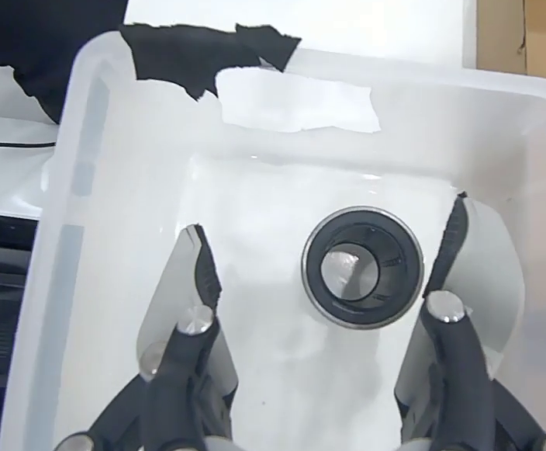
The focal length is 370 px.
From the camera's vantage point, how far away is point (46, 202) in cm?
14.5

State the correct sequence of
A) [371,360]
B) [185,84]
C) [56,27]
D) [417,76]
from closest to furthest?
1. [417,76]
2. [185,84]
3. [371,360]
4. [56,27]

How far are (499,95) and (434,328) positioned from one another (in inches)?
4.08

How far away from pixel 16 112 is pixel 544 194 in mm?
1028

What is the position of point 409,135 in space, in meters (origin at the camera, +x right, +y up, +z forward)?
(0.067, 0.045, 0.177)

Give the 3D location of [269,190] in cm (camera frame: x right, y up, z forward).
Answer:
(-0.3, 2.2, 23.3)

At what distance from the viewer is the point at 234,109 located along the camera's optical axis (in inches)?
7.22

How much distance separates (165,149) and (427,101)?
15.4 centimetres

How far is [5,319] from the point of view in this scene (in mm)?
564

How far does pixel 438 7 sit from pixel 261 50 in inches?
6.85

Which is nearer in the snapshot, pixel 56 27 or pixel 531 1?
pixel 531 1

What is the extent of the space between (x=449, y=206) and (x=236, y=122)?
133 mm

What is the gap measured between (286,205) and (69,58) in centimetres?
36.6

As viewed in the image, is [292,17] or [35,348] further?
[292,17]

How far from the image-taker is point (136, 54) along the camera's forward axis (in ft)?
0.505

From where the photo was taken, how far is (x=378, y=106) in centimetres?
15.6

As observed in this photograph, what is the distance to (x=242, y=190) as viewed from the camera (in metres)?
0.235

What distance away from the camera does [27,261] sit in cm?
62.2

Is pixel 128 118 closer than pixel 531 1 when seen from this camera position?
Yes

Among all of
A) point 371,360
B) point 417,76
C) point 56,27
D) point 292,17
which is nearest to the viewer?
point 417,76

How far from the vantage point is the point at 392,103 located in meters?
0.151

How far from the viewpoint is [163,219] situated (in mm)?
235

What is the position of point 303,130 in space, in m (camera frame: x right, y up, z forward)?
(0.015, 0.049, 0.192)
